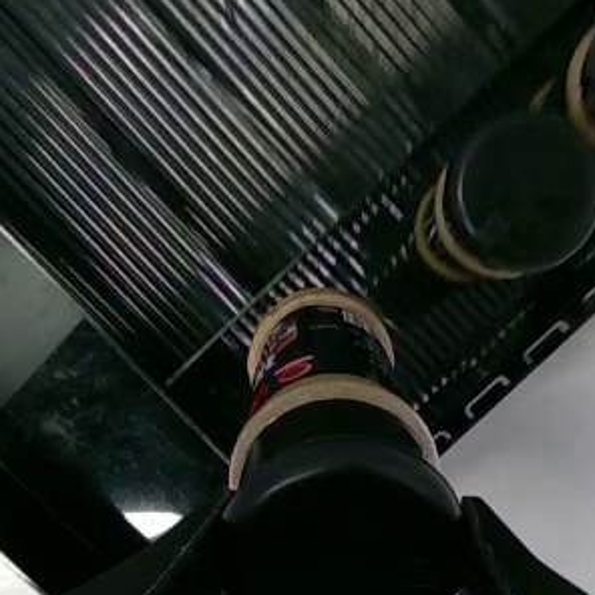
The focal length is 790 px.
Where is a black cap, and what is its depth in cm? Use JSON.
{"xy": [527, 179], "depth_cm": 19.5}
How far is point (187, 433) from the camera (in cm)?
30.9
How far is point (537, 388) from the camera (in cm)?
31.5
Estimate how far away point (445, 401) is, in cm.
28.3
